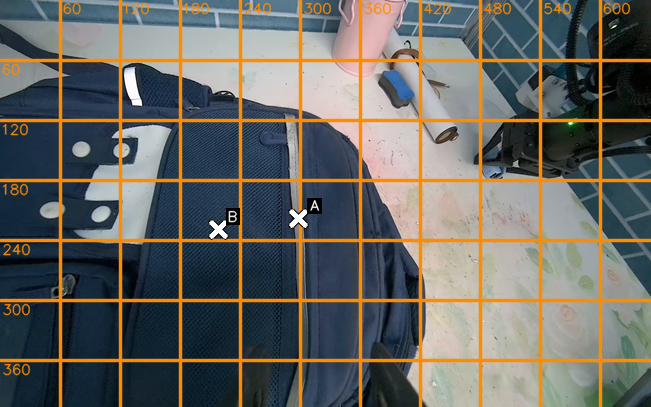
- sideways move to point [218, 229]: Left: 77mm
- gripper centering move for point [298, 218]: Left: 14mm, up: 4mm
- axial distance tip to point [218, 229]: 98mm
